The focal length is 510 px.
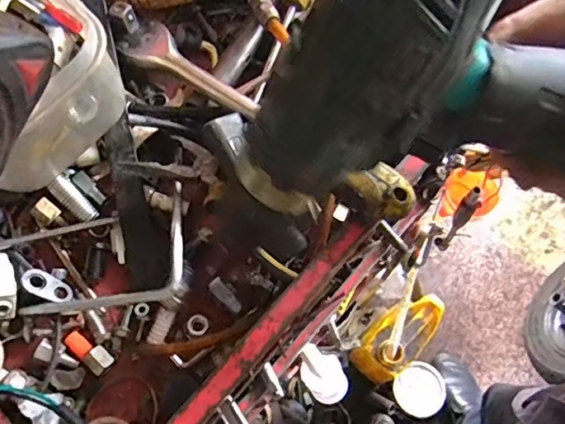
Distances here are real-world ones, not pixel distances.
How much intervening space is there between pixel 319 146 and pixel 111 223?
0.184m

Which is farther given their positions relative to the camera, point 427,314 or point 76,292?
point 427,314

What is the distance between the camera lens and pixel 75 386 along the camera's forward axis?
307mm

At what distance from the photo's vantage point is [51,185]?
1.072 feet

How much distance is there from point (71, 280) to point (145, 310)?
5.4cm

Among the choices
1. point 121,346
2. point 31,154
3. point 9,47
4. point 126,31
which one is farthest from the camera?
point 126,31

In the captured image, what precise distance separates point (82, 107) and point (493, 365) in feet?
4.359

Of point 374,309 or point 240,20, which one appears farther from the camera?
point 374,309

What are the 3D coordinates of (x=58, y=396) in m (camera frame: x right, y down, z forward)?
(-0.133, 0.110, 0.303)

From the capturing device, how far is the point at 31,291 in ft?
1.002

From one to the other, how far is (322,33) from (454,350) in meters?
1.337

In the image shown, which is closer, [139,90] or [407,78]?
[407,78]

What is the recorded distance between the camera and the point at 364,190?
0.896 ft

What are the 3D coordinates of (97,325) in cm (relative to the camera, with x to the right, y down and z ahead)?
(-11.5, 7.1, 31.8)

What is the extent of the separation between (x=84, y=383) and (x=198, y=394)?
9.0 cm

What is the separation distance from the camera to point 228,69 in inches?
14.05

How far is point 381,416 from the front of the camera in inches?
43.73

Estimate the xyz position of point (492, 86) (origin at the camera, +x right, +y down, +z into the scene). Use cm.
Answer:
(8.1, -4.8, 19.6)

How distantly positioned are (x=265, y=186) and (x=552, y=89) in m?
0.122

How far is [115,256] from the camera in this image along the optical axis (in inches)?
12.86

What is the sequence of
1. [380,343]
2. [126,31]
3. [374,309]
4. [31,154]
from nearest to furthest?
[31,154] < [126,31] < [380,343] < [374,309]

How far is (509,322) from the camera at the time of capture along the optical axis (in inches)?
54.76

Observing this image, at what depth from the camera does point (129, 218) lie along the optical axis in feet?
1.086
